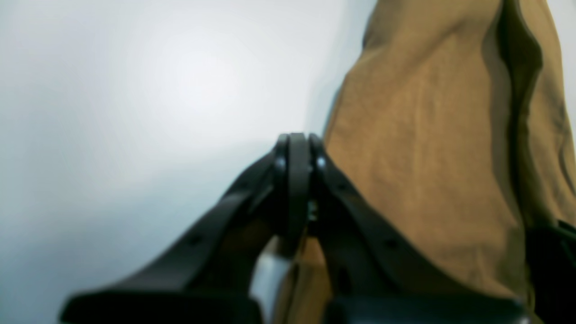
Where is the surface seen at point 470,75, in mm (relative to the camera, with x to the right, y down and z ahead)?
(131, -65, 179)

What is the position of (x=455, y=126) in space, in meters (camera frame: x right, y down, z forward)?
(0.112, -0.026, 0.168)

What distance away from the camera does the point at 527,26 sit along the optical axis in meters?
0.179

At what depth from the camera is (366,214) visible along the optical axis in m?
0.074

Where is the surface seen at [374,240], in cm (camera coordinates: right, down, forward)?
(2.1, 2.0, 6.4)

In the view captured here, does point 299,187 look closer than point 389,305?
No

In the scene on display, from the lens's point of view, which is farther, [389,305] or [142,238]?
[142,238]

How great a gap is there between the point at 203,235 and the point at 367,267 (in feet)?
0.141

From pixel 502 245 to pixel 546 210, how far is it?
0.134 feet

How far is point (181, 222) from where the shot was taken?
0.112m

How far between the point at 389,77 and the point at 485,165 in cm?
9.6

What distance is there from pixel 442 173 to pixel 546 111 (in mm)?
104

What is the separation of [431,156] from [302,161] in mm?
103

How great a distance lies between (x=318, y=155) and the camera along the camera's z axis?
0.330 feet

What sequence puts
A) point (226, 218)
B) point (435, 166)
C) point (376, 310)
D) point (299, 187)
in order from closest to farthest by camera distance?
point (376, 310)
point (226, 218)
point (299, 187)
point (435, 166)

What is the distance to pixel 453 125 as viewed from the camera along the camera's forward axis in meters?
0.167

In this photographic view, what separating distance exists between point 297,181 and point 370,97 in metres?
0.078

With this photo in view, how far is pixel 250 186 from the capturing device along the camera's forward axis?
0.284 ft

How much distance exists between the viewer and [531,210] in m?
0.167

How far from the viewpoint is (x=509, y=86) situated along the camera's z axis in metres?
0.188

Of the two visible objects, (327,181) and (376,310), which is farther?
(327,181)

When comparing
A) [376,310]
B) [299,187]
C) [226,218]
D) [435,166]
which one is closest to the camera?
[376,310]

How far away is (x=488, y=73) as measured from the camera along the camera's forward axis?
0.605ft
